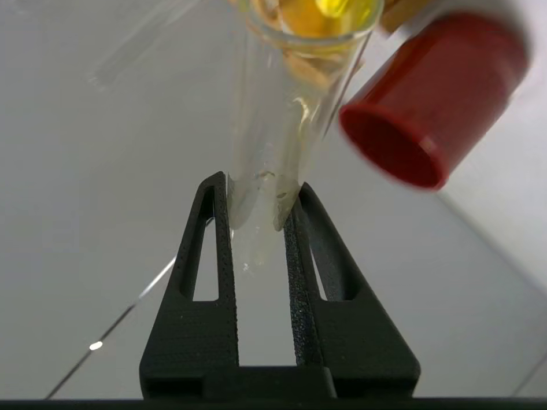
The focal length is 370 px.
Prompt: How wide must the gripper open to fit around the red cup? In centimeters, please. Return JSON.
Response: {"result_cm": 7.3}

